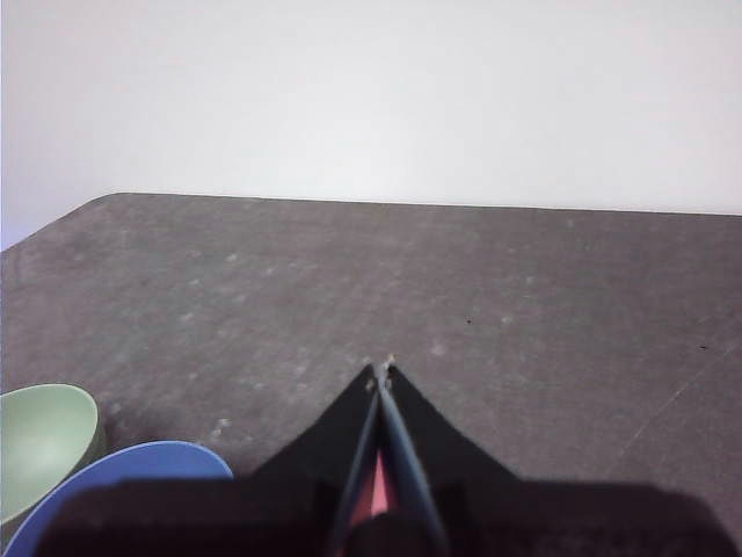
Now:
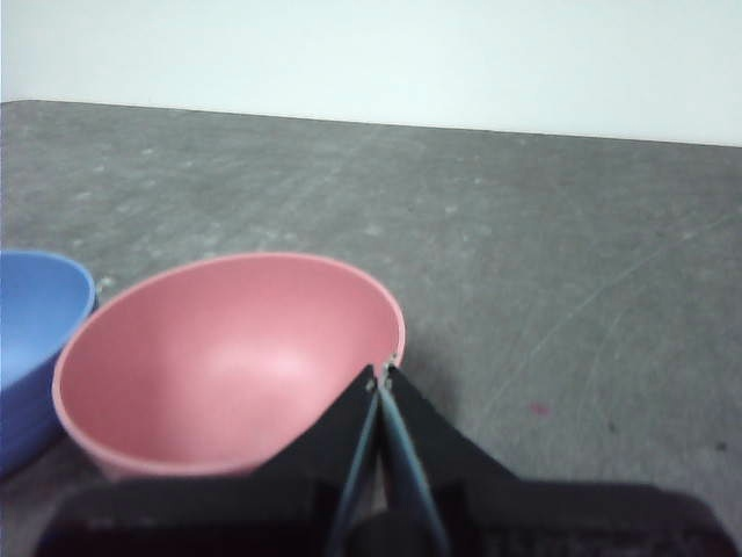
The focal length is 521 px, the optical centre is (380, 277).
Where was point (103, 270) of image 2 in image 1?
[218, 409]
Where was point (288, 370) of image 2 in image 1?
hidden
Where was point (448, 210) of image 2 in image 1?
[504, 321]
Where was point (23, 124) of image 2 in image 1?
[119, 227]
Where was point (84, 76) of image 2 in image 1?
[165, 172]
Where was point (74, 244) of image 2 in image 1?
[190, 378]
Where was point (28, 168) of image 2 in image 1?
[135, 285]
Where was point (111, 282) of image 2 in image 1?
[227, 422]
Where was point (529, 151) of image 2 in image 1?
[577, 236]
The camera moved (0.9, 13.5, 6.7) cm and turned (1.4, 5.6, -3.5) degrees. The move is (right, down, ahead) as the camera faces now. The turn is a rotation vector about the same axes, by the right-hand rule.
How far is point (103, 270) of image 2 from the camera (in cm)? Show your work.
In image 1: (218, 409)
Lens distortion: small
With the camera's turn undone = (218, 409) rotated by (-1.4, -5.6, 3.5) degrees = (150, 416)
Shift in y = 416 - 270 = 146 px
Pixels from centre = 416 - 277 = 139 px
Depth = (focal length * move down - pixels from centre * move ahead) / shift = (521 * 13.5 - 139 * 6.7) / 146 = (7033.5 - 931.3) / 146 = 6102.2 / 146 = 41.8 cm
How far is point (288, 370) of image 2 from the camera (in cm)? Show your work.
In image 1: hidden, so can't triangulate
Depth by eye: about 29.0 cm
